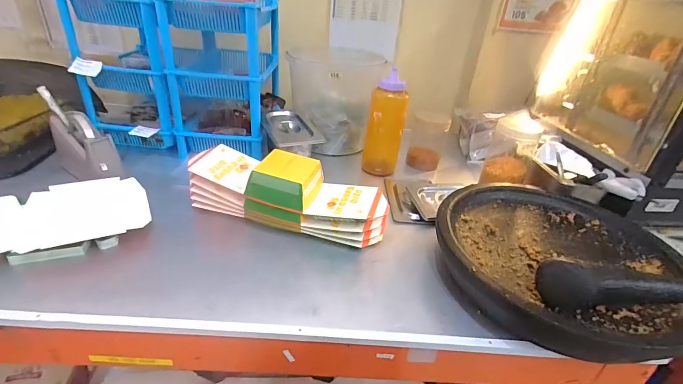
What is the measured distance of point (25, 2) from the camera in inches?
40.55

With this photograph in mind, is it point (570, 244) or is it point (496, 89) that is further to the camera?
point (496, 89)

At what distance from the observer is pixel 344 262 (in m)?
0.574

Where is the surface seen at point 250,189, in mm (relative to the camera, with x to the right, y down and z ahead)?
(-151, -4, 589)

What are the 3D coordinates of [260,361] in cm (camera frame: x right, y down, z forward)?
(-11.0, 23.0, 48.1)

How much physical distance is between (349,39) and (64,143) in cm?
79.5

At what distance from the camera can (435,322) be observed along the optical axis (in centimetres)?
49.6

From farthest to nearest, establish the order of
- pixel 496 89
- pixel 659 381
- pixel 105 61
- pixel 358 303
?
pixel 496 89, pixel 105 61, pixel 659 381, pixel 358 303

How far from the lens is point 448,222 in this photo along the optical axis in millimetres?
575

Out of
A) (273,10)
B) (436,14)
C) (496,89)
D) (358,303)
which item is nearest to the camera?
(358,303)

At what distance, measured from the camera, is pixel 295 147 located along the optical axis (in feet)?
2.434

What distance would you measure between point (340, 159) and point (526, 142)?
42.3 cm

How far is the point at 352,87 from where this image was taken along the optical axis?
0.960 metres

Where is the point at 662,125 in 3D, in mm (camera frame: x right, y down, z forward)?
(586, -122, 651)

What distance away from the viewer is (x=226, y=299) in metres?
0.498

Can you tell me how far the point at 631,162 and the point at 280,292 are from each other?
751 mm

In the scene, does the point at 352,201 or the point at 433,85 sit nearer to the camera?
the point at 352,201

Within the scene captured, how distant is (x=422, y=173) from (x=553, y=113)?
391mm

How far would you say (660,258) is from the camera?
1.845 ft

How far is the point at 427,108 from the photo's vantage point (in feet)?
4.360

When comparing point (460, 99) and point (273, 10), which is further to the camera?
point (460, 99)

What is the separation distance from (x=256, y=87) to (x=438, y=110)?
2.535 ft

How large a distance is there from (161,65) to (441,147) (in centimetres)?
70.1
